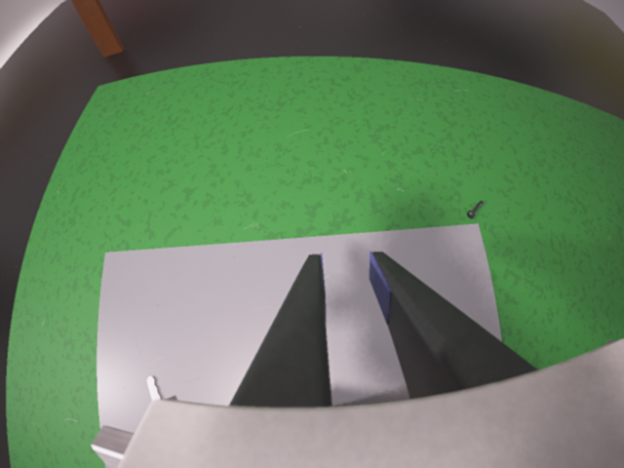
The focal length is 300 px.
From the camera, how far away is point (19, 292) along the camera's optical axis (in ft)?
0.771

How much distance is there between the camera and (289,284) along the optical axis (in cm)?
23.2

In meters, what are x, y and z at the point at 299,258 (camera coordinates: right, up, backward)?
(-0.010, -0.020, -0.239)

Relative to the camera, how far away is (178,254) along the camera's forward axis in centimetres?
24.4

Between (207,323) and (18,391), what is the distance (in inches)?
10.88

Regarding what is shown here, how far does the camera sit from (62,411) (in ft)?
0.616

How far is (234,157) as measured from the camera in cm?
28.1

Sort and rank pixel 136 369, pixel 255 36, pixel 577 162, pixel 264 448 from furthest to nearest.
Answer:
pixel 255 36 > pixel 577 162 > pixel 136 369 > pixel 264 448

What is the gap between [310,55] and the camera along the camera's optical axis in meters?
1.317

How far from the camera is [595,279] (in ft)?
0.709

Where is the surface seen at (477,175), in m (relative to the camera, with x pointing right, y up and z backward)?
(0.164, 0.059, -0.265)

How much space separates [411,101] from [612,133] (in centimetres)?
37.6

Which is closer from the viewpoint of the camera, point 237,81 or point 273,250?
point 273,250

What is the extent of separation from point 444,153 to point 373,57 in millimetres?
1312

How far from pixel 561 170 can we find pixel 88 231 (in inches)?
21.19

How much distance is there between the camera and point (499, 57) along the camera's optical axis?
1.337 metres

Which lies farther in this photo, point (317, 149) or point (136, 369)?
point (317, 149)
